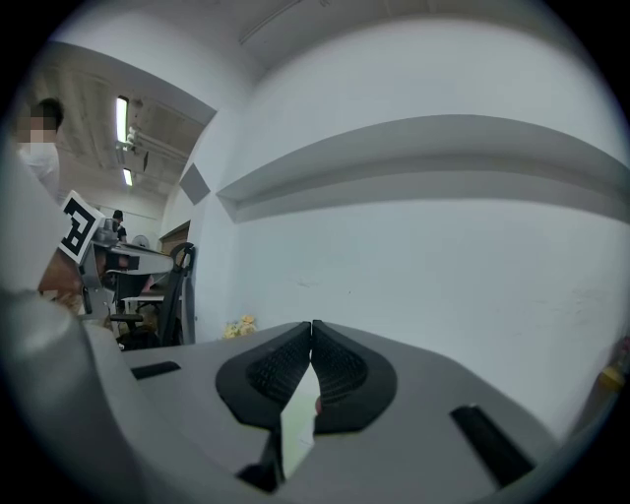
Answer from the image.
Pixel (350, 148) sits 0.402 m from the camera.
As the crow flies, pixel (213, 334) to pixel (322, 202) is 0.957 m.
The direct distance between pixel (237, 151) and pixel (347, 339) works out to 0.970 m.
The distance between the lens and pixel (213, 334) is 0.722 m.
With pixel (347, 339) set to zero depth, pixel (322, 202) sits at 0.465 m.
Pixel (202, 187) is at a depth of 0.753 m.
